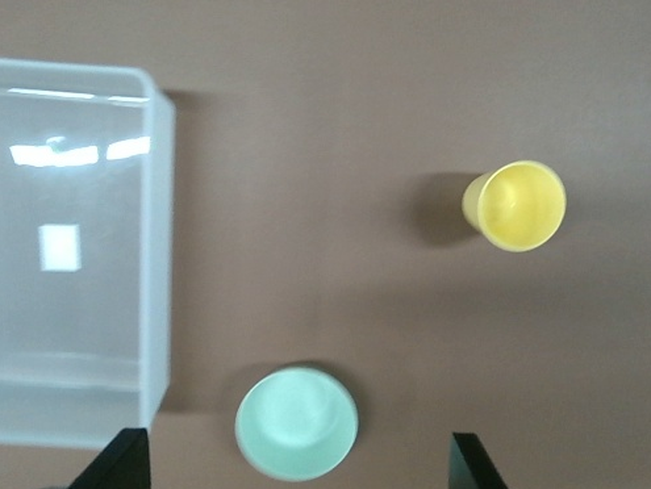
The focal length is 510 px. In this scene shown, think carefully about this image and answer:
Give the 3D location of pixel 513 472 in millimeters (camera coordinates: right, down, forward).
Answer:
(213, 259, 560)

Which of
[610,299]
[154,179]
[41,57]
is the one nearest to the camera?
[154,179]

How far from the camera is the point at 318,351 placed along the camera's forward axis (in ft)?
1.76

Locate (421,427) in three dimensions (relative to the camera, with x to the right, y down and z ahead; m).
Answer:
(0.106, 0.203, 0.551)

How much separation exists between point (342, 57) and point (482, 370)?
1.163ft

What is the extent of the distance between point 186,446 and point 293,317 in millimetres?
189

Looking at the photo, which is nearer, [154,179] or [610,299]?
[154,179]

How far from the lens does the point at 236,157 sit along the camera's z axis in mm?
510

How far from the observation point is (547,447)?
557 millimetres

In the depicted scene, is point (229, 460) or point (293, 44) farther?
point (229, 460)

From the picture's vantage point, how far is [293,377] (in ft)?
1.77

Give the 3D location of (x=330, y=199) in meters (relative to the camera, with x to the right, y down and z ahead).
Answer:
(0.005, -0.045, 0.517)

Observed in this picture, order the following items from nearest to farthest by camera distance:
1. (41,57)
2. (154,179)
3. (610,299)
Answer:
(154,179)
(41,57)
(610,299)

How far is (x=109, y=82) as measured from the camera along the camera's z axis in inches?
17.33

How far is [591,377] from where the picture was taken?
547 mm

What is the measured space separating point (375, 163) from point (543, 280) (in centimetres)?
21.7

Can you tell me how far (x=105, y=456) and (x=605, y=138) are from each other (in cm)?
54.1

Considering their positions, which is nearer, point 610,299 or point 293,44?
point 293,44

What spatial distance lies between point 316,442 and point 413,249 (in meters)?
0.23

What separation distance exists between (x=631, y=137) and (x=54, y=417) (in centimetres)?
63.1

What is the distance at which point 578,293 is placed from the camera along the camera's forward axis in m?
0.54

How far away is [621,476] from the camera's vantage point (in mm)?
564

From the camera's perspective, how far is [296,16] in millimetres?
494
